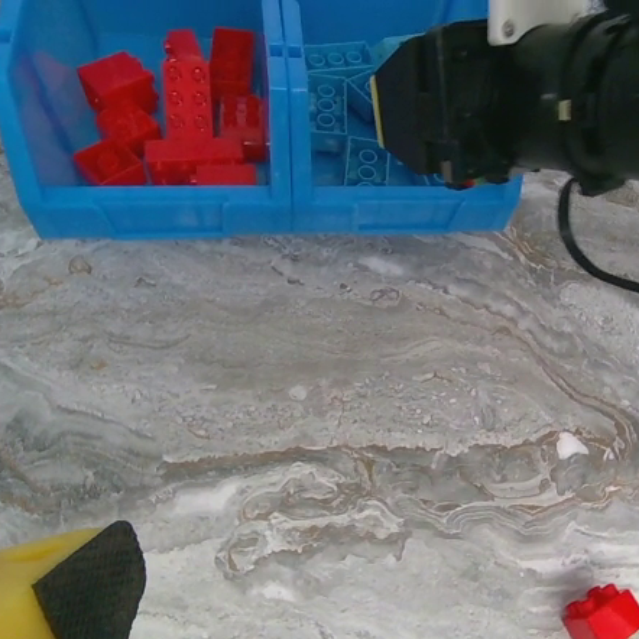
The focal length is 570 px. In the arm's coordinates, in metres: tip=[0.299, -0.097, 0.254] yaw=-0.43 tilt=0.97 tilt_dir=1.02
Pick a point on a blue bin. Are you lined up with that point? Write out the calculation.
Blue bin: pixel (42, 36)
Going straight down, the gripper lands at: (334, 633)
Error right in the image: about -0.202 m
Error up in the image: about 0.312 m
Image right, in the arm's axes = (cos(yaw), sin(yaw)) = (cos(-0.43), sin(-0.43)) = (0.909, -0.417)
Image up, in the arm's axes = (-sin(yaw), cos(yaw)) = (0.417, 0.909)
Move = error right * image right + error up * image up = -0.202 * (0.909, -0.417) + 0.312 * (0.417, 0.909) = (-0.054, 0.368) m
New position = tip + move = (0.299, -0.097) + (-0.054, 0.368) = (0.245, 0.271) m
Length of the move = sqrt((-0.054)^2 + 0.368^2) = 0.372 m
Lined up (within 0.02 m)? 0.372 >= 0.02, so no
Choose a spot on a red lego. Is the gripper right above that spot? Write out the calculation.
Red lego: pixel (605, 620)
Going straight down, the gripper lands at: (334, 633)
Error right in the image: about 0.139 m
Error up in the image: about 0.006 m
Image right, in the arm's axes = (cos(yaw), sin(yaw)) = (cos(-0.43), sin(-0.43)) = (0.909, -0.417)
Image up, in the arm's axes = (-sin(yaw), cos(yaw)) = (0.417, 0.909)
Move = error right * image right + error up * image up = 0.139 * (0.909, -0.417) + 0.006 * (0.417, 0.909) = (0.129, -0.053) m
New position = tip + move = (0.299, -0.097) + (0.129, -0.053) = (0.428, -0.150) m
Length of the move = sqrt(0.129^2 + (-0.053)^2) = 0.139 m
Lined up (within 0.02 m)? 0.139 >= 0.02, so no
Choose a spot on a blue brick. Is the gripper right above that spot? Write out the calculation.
Blue brick: pixel (366, 159)
Going straight down, the gripper lands at: (334, 633)
Error right in the image: about 0.001 m
Error up in the image: about 0.317 m
Image right, in the arm's axes = (cos(yaw), sin(yaw)) = (cos(-0.43), sin(-0.43)) = (0.909, -0.417)
Image up, in the arm's axes = (-sin(yaw), cos(yaw)) = (0.417, 0.909)
Move = error right * image right + error up * image up = 0.001 * (0.909, -0.417) + 0.317 * (0.417, 0.909) = (0.133, 0.288) m
New position = tip + move = (0.299, -0.097) + (0.133, 0.288) = (0.432, 0.191) m
Length of the move = sqrt(0.133^2 + 0.288^2) = 0.317 m
Lined up (within 0.02 m)? 0.317 >= 0.02, so no
